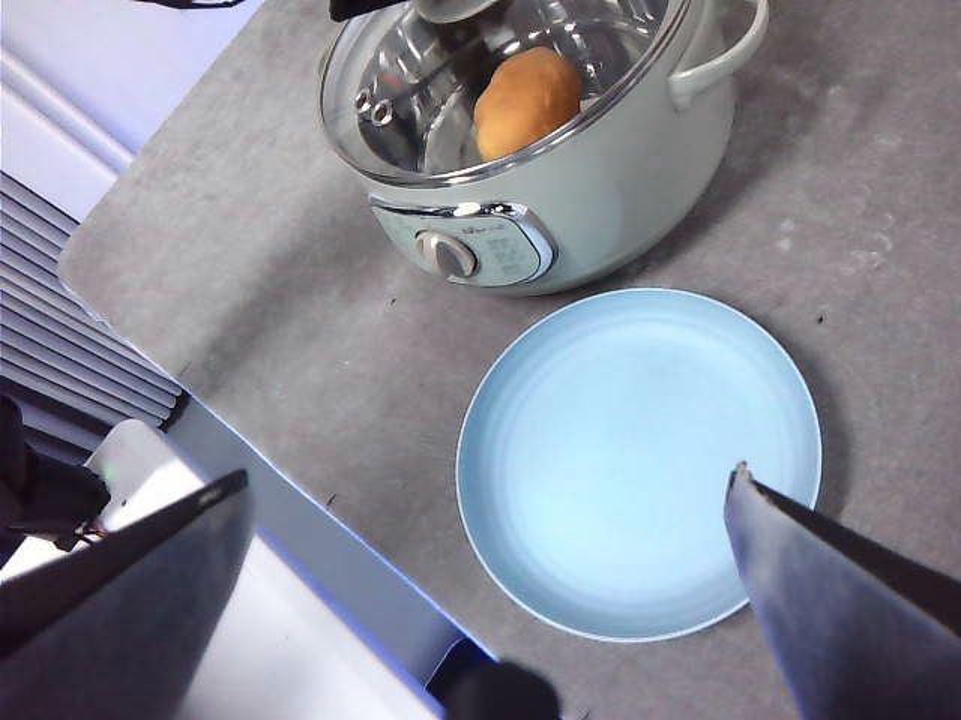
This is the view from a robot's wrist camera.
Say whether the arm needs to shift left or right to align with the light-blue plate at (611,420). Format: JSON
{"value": "right"}
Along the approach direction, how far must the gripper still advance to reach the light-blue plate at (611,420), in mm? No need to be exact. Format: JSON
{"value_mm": 247}
